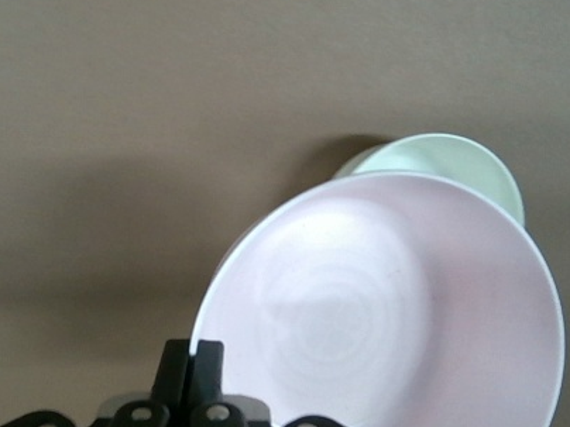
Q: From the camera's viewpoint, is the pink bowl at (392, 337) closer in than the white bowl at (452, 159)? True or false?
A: true
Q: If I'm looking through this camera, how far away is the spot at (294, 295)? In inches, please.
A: ~8.0 inches
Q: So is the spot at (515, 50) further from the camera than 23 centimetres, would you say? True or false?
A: true
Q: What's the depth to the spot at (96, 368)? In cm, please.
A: ~31.6 centimetres
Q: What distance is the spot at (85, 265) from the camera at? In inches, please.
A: ~11.9 inches
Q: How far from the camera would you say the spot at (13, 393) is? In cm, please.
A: ~30.6 centimetres
